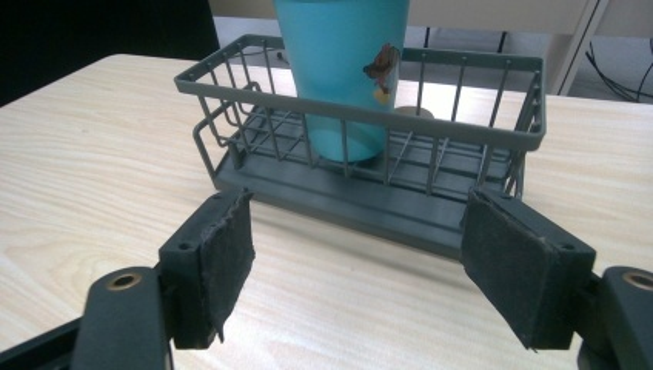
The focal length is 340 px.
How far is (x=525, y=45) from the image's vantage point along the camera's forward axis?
2.025 meters

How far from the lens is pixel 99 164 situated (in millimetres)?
347

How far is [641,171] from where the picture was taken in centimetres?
27.3

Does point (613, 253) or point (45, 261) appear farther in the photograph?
point (45, 261)

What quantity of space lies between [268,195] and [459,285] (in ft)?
0.507

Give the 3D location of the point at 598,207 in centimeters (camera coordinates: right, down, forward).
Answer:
(20.5, 1.7, 25.0)

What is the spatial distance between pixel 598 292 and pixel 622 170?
0.957 ft

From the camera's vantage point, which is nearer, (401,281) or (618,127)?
(401,281)

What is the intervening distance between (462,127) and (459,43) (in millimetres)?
2281

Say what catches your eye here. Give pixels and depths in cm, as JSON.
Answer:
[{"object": "cup", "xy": [339, 70], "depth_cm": 18.4}, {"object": "rack", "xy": [362, 201], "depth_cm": 24.8}]

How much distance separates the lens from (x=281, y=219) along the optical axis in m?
0.269

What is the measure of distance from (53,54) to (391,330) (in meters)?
1.150

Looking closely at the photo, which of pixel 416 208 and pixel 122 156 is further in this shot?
pixel 122 156

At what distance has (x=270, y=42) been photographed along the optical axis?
0.280 meters

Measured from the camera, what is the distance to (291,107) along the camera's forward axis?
0.665 ft

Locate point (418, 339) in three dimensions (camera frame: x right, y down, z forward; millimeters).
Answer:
(53, 89, 192)

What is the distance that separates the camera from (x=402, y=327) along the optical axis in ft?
0.649

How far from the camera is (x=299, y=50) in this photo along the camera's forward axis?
0.186m
